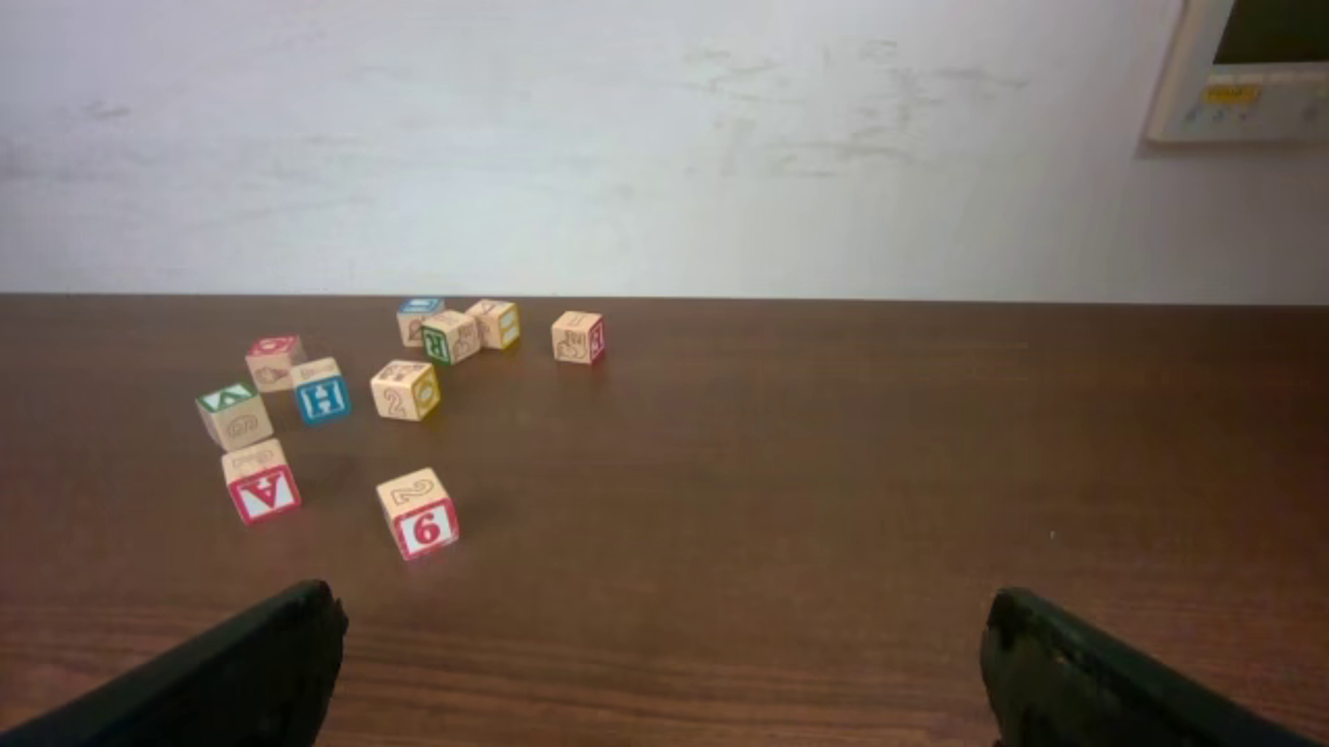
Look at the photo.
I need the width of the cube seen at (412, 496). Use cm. 3.1
